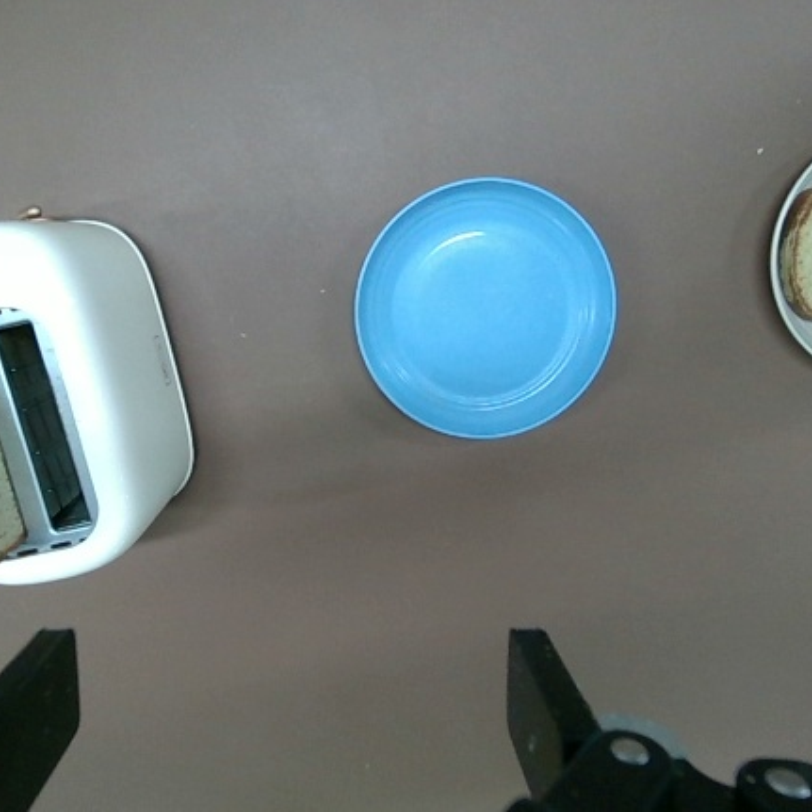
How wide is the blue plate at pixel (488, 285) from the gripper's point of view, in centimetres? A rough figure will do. approx. 20 centimetres
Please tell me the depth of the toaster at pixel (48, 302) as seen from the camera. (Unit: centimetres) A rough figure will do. approx. 42 centimetres
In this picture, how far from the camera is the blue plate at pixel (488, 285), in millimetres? approx. 572 millimetres
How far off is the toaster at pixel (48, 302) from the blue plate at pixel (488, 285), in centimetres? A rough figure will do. approx. 32 centimetres
